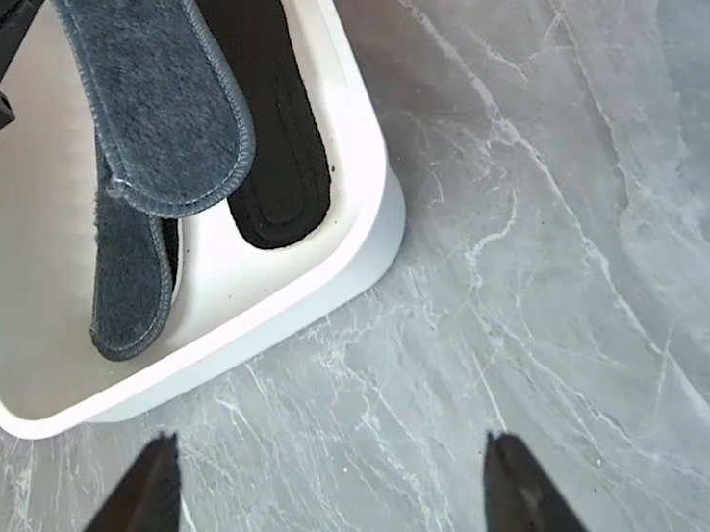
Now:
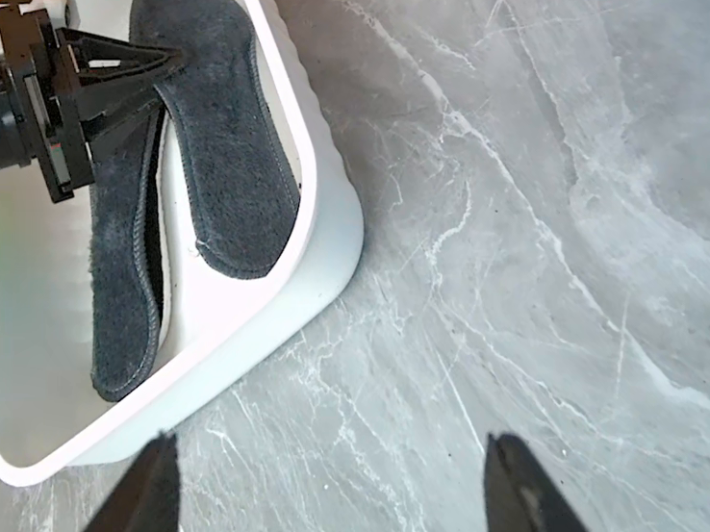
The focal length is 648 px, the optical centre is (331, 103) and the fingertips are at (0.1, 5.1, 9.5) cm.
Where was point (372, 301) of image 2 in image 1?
[405, 294]
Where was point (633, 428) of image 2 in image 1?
[670, 447]
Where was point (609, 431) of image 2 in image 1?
[645, 447]
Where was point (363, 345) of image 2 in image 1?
[392, 336]
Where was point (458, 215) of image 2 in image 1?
[502, 221]
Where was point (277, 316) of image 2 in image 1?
[305, 298]
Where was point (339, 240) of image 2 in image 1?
[378, 231]
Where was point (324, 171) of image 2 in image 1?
[367, 162]
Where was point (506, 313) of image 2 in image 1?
[547, 322]
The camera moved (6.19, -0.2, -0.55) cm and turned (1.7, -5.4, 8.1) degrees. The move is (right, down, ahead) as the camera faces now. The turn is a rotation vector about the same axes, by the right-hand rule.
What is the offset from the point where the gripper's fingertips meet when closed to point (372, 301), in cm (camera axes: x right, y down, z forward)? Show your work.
Match in image 1: (405, 294)
Lens distortion: small
Corrected for the turn = (405, 294) rotated by (-1.7, 5.4, -8.1) degrees = (497, 301)
Shift in x = 497 - 372 = 125 px
Pixels from centre = 497 - 331 = 166 px
Depth = (focal length * move right - pixels from centre * move ahead) / shift = (648 * 6.19 - 166 * (-0.55)) / 125 = (4011.12 - (-91.3)) / 125 = 4102.42 / 125 = 32.8 cm
Right of the camera ~ 2.1 cm
Down from the camera ~ 9.3 cm
Offset = (right, down, depth) - fingertips = (2.1, 9.3, 32.8) - (0.1, 5.1, 9.5) = (2.0, 4.2, 23.3) cm
If I closed now, would that point be between the fingertips? no
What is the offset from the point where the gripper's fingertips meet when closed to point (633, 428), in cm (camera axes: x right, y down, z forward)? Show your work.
Match in image 1: (670, 447)
Lens distortion: small
Corrected for the turn = (670, 447) rotated by (-1.7, 5.4, -8.1) degrees = (810, 434)
Shift in x = 810 - 633 = 177 px
Pixels from centre = 810 - 331 = 479 px
Depth = (focal length * move right - pixels from centre * move ahead) / shift = (648 * 6.19 - 479 * (-0.55)) / 177 = (4011.12 - (-263.45)) / 177 = 4274.57 / 177 = 24.2 cm
Right of the camera ~ 11.3 cm
Down from the camera ~ 11.3 cm
Offset = (right, down, depth) - fingertips = (11.3, 11.3, 24.2) - (0.1, 5.1, 9.5) = (11.2, 6.2, 14.7) cm
If I closed now, would that point be between the fingertips? no
